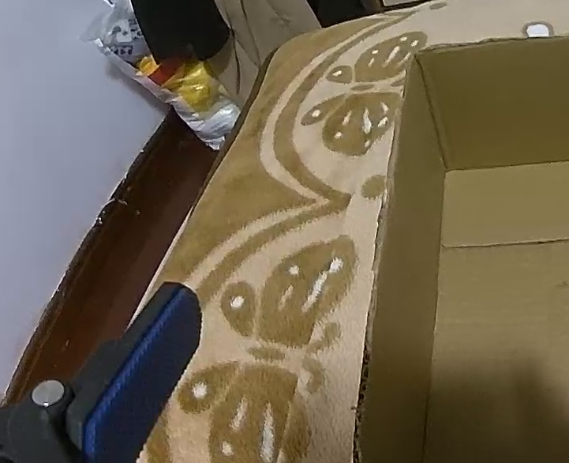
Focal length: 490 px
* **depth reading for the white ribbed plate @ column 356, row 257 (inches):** No white ribbed plate in view.
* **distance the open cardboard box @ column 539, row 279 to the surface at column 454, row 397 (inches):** 3.6
